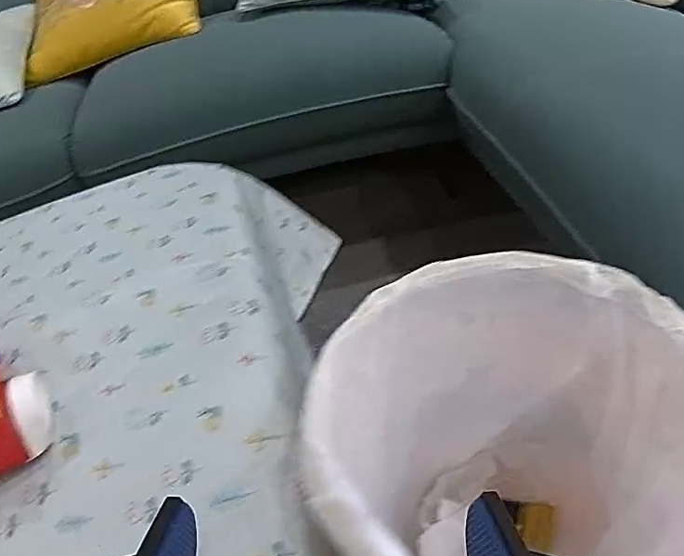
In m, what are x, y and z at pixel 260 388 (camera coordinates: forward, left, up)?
(0.345, 0.050, -0.067)

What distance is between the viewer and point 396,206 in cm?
126.1

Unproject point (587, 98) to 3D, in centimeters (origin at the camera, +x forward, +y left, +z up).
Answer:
(71.1, -32.9, 25.3)

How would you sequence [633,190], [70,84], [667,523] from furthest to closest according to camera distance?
[70,84], [633,190], [667,523]

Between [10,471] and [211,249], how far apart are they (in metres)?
0.234

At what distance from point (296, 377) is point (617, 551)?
0.913ft

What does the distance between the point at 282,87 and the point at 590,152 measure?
54.3 centimetres

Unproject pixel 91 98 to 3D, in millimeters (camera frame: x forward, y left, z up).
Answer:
(992, 469, 356)

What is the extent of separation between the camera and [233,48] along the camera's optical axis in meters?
1.008

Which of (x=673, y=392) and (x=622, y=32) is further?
(x=622, y=32)

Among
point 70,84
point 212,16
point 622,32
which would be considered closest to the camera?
point 622,32

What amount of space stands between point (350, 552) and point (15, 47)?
1.329 metres

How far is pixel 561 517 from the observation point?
1.511 feet

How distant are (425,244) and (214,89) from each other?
0.509 metres

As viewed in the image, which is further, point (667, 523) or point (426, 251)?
point (426, 251)

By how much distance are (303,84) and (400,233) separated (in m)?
0.380

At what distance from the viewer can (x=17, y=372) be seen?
0.385 metres

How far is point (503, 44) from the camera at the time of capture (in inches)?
35.70

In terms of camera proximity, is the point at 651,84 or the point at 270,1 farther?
the point at 270,1

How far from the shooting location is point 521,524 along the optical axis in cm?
46.9

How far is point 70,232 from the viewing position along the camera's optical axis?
526 mm

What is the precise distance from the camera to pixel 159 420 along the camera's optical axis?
335mm

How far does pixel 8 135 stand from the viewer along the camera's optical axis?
941mm
